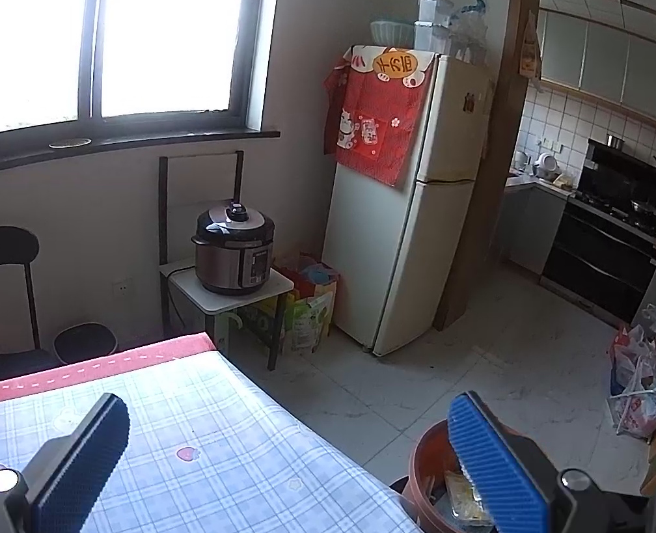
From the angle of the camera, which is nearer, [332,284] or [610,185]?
[332,284]

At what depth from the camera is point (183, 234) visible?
4.961 ft

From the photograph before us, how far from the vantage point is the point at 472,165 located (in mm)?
1687

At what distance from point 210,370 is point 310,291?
1182 millimetres

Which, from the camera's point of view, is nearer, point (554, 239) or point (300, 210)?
point (300, 210)

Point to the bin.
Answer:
(427, 478)

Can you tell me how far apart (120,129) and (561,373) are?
247.2cm

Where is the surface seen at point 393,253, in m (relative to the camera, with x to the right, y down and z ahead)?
(0.271, -0.055, 1.650)

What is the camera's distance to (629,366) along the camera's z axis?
1.764 m

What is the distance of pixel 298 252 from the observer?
2.039 metres

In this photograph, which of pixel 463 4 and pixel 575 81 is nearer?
pixel 463 4

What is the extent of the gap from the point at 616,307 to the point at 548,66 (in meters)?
2.020

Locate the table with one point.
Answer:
(225, 520)

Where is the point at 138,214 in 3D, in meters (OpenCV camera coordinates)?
(-0.680, -0.196, 1.335)

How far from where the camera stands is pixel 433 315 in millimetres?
2070

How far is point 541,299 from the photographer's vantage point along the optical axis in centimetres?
280.0

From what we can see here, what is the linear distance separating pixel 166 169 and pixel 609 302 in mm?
3140

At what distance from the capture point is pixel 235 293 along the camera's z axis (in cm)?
134.4

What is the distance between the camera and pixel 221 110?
1575mm
